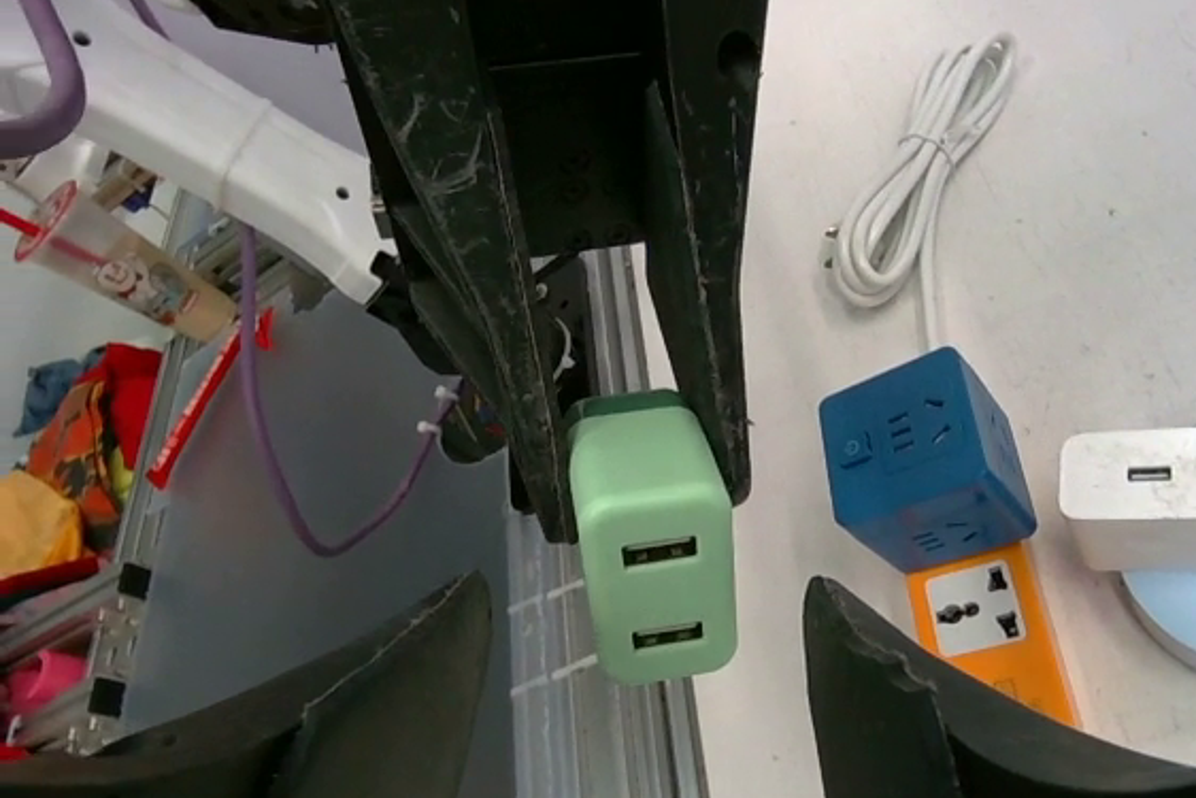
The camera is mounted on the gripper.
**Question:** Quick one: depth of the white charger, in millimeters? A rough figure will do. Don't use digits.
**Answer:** two hundred sixty-three millimetres

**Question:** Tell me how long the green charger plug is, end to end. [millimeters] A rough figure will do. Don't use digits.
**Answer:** fifty-four millimetres

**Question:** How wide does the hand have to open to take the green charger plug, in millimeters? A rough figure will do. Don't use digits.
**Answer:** twenty-five millimetres

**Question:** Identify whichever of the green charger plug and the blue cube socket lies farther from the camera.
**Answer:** the blue cube socket

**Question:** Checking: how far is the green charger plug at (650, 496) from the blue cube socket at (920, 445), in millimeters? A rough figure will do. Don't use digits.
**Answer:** one hundred ninety-one millimetres

